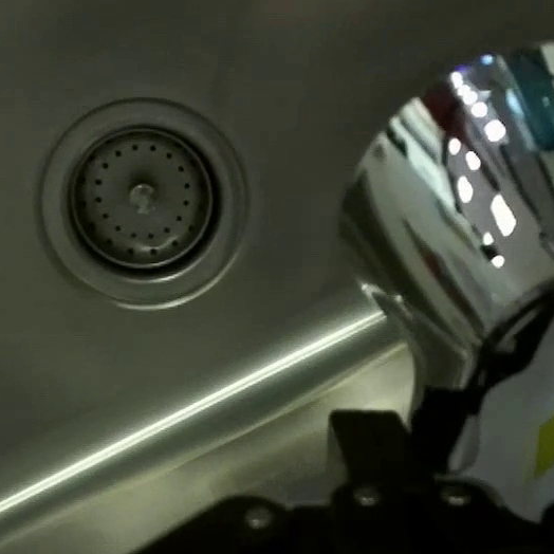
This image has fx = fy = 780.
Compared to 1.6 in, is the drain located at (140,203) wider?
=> Yes.
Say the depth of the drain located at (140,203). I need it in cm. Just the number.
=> 42.9
